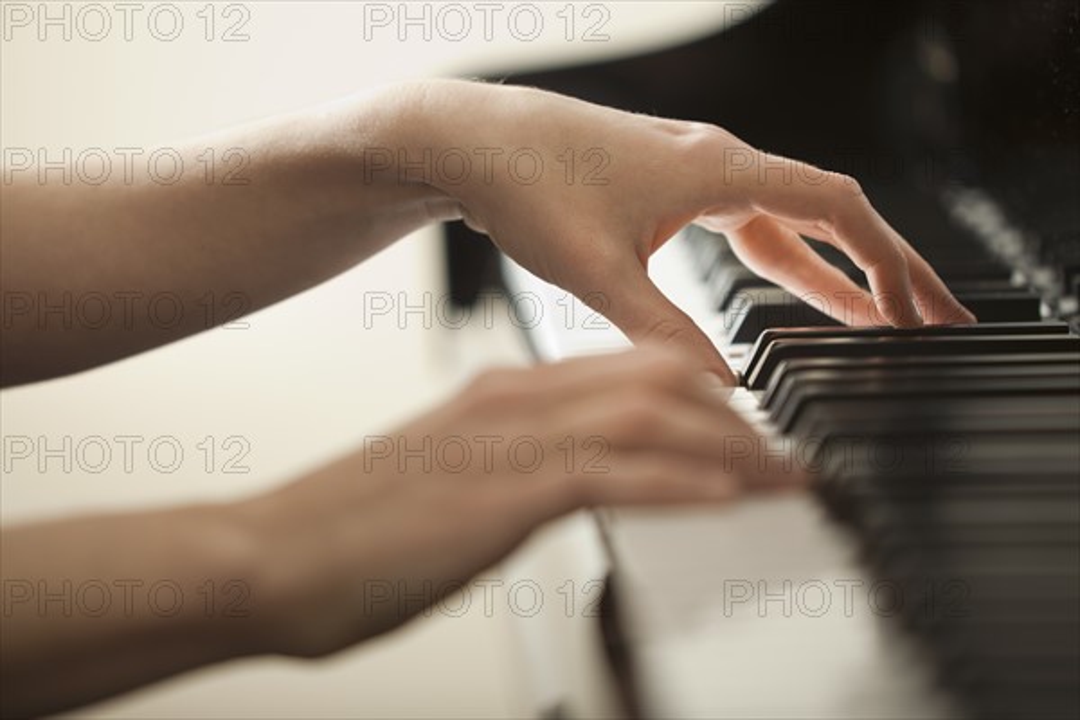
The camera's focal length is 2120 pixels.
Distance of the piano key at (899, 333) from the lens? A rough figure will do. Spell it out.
fifty-eight centimetres
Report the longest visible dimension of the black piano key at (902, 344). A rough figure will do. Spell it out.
nine centimetres
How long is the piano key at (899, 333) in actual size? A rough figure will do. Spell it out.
nine centimetres
